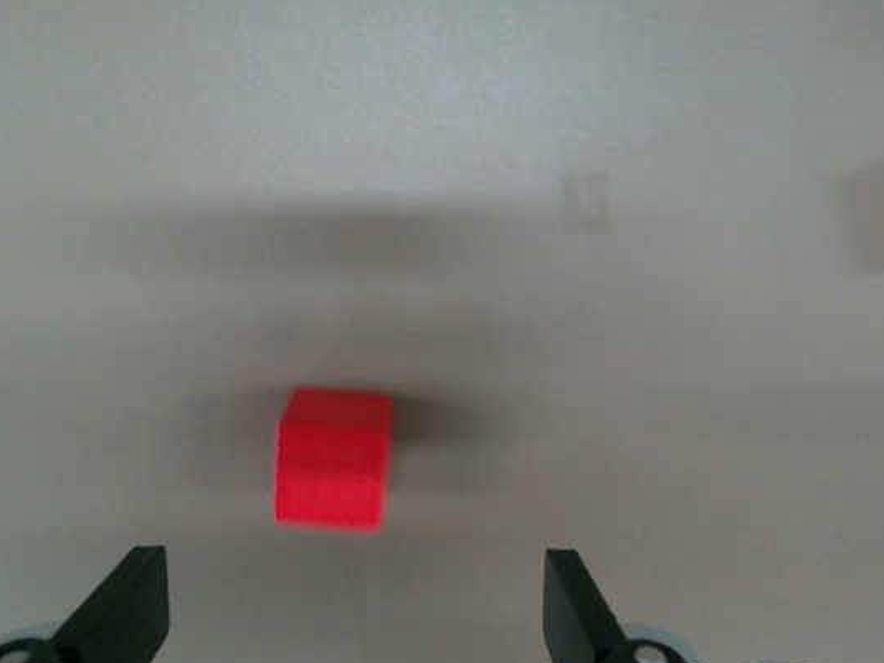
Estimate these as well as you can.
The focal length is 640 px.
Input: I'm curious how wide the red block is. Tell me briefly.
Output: Roughly 4.7 cm.
